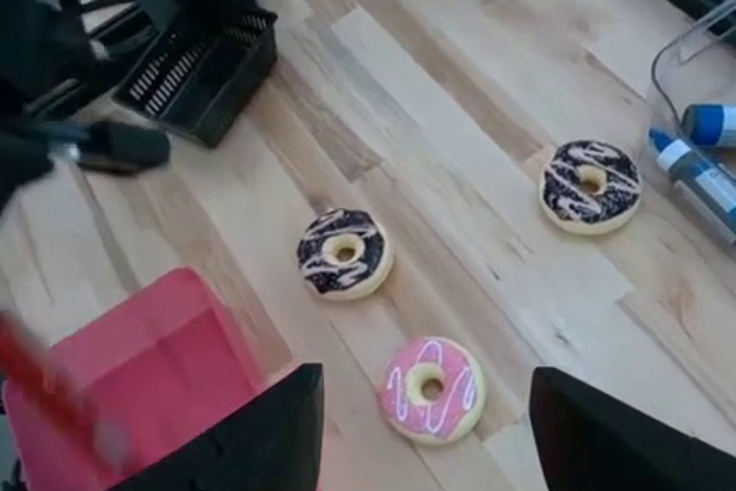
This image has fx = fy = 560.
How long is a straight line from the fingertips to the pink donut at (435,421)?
31.4 centimeters
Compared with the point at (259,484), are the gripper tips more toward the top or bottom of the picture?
top
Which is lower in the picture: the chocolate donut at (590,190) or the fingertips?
the fingertips
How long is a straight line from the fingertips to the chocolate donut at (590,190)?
40.9 centimeters
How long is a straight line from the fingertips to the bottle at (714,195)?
41.9 centimeters
